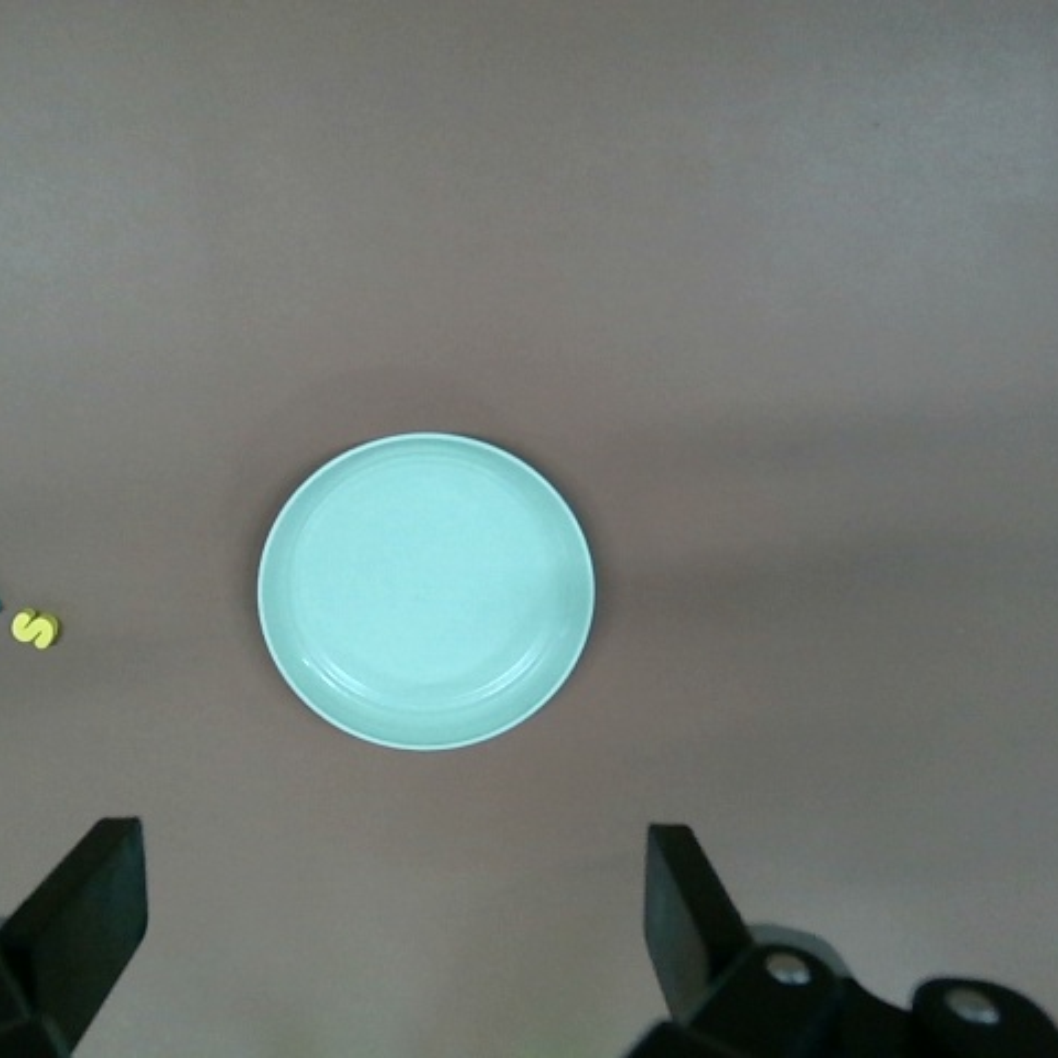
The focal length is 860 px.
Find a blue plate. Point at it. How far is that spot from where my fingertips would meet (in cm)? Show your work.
Where the fingertips would meet: pixel (402, 843), depth ~ 16.4 cm
Blue plate: pixel (426, 585), depth ~ 52.7 cm
Forward = object depth - fingertip depth = 52.7 - 16.4 = 36.3 cm
Right of the fingertips ~ -0.9 cm
Down from the fingertips ~ -2.7 cm
Distance = sqrt(forward**2 + right**2 + down**2) = sqrt(36.3**2 + (-0.9)**2 + (-2.7)**2) = 36.4 cm
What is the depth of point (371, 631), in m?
0.532
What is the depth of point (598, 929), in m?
0.603
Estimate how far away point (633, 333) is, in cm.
49.2
